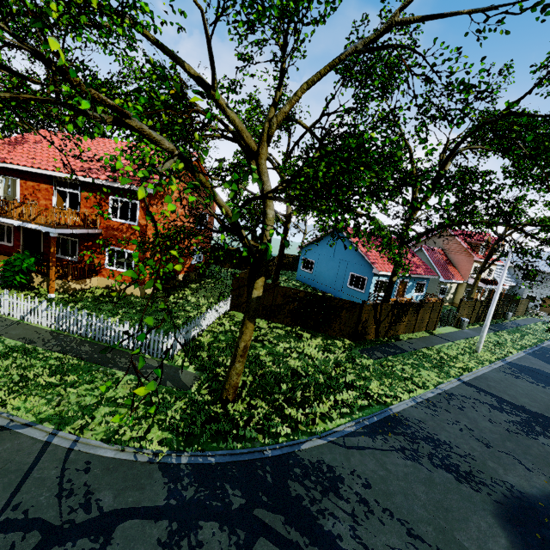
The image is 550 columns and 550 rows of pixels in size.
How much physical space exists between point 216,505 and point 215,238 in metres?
63.2

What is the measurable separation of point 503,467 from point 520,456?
1325mm

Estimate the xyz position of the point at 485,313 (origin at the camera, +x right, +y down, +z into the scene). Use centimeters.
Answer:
(2161, 393, 2828)

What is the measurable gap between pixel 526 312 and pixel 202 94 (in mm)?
49236

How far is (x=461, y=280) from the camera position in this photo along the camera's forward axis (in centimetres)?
3369

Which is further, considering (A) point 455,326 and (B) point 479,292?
(B) point 479,292

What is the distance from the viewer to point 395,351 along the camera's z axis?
16.5 metres

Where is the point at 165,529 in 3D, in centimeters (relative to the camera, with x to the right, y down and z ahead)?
(-218, 507, 548)

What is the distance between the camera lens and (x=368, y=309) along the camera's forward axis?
1659 centimetres

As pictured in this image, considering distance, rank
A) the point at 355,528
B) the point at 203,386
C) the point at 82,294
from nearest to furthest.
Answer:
the point at 355,528, the point at 203,386, the point at 82,294

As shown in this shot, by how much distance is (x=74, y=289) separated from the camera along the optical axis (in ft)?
52.4

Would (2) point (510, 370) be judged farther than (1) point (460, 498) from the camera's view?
Yes

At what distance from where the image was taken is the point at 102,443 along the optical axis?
23.2 ft

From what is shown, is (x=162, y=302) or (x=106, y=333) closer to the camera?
(x=162, y=302)

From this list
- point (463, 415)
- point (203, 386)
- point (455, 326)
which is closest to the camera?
point (203, 386)

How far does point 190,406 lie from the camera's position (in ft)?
29.0

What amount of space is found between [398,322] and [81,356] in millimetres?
18034

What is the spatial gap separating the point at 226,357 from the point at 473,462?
31.0 ft

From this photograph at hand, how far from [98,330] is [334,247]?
70.6 ft

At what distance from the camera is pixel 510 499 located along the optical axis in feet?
25.1

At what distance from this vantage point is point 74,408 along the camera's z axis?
8016 millimetres

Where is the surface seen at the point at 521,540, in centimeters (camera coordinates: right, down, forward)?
(589, 635, 658)

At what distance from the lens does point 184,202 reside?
20.1 metres
